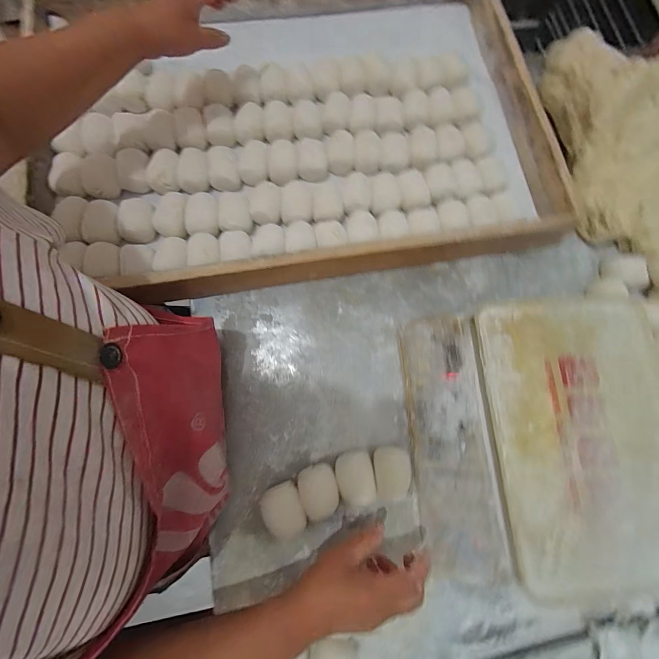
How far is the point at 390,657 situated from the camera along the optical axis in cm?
41.0

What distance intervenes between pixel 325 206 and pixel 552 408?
1.352 feet

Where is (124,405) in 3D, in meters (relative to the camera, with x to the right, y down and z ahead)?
(-0.162, 0.060, 0.256)

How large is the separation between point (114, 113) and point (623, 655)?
1.023m

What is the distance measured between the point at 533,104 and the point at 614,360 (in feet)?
1.437

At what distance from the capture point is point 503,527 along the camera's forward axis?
1.220 ft

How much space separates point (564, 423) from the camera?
1.272 feet

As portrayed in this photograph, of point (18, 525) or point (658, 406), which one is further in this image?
point (658, 406)

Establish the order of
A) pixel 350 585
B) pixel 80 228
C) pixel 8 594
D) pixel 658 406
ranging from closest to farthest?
pixel 8 594, pixel 350 585, pixel 658 406, pixel 80 228

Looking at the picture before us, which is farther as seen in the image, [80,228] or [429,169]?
[429,169]

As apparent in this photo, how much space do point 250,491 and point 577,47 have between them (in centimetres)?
88.2

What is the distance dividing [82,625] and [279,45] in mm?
883

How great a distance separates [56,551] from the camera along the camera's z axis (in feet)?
0.682

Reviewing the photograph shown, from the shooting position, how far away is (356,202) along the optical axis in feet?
1.653

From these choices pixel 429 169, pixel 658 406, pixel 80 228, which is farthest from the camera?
pixel 429 169

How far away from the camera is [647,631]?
422 mm

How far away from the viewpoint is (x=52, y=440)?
21.5 cm

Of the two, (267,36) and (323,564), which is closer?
(323,564)

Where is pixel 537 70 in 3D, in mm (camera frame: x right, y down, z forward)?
(409, -508, 637)

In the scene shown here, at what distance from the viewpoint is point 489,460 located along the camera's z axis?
0.387m

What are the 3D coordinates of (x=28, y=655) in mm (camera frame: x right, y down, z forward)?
(-181, 196, 195)

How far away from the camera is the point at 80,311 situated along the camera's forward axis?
0.252 meters

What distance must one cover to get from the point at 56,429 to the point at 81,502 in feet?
0.179
